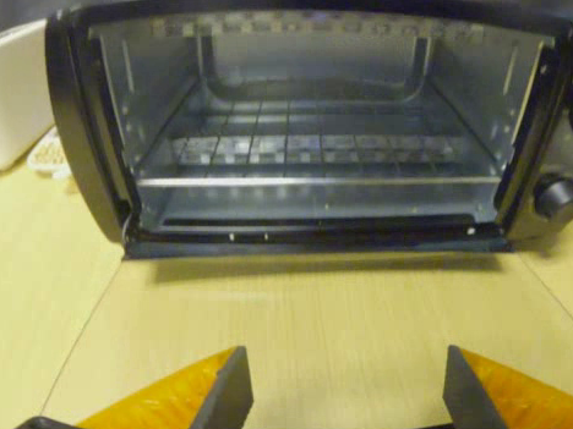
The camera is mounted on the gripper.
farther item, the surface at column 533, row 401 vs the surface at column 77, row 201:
The surface at column 77, row 201.
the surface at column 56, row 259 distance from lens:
27.8 cm.
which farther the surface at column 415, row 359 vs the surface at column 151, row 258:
The surface at column 151, row 258.
